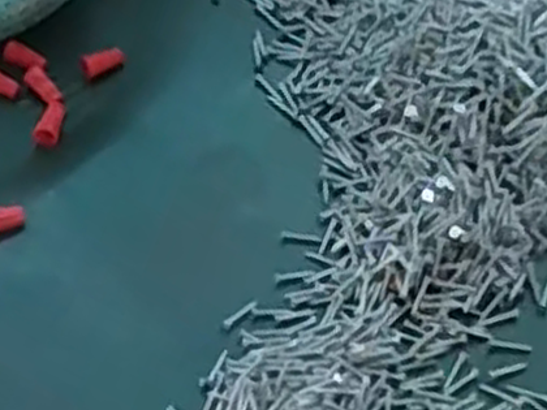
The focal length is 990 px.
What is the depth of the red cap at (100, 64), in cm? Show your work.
Edges: (82, 69), (125, 57)
Physical size ≈ 2.4 cm
Size in pixels = √((125 - 82)² + (69 - 57)²) = 45 px
Depth = focal length · physical size / size in pixels = 990 · 2.4 / 45 = 52.8 cm
